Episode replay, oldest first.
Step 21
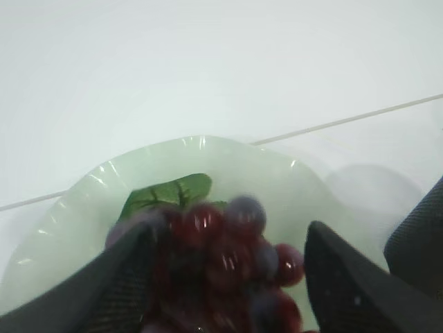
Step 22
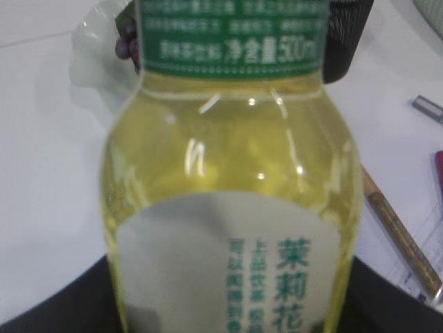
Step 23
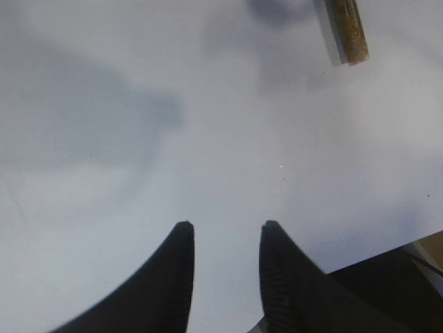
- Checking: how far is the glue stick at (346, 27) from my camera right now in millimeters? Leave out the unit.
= 221
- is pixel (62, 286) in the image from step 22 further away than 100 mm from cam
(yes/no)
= Yes
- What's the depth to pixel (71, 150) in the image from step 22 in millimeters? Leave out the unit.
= 363
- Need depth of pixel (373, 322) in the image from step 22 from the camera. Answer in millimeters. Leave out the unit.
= 64
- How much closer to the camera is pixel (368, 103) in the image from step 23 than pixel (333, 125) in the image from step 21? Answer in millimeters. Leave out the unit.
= 69
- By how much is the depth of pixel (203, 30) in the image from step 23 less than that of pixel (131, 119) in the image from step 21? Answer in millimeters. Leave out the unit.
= 109
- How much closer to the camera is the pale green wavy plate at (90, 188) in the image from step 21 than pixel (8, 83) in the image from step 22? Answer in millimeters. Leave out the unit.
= 192
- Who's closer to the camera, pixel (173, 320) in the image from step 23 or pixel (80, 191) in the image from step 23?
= pixel (173, 320) in the image from step 23
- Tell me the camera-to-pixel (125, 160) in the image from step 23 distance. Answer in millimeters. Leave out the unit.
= 226
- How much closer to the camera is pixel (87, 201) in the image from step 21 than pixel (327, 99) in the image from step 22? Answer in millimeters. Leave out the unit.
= 166
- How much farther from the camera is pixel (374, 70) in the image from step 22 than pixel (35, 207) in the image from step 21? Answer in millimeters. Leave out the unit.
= 130
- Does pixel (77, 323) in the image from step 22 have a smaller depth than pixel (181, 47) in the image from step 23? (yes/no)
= Yes
